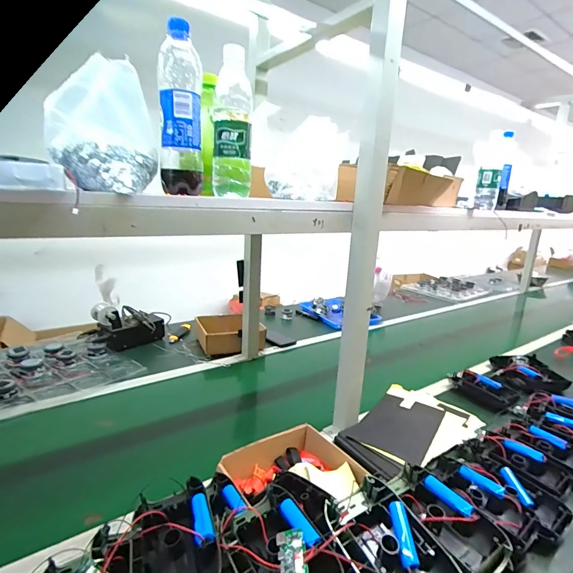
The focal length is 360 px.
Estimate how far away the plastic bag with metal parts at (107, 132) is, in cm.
50.5
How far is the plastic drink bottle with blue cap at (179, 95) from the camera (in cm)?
54.3
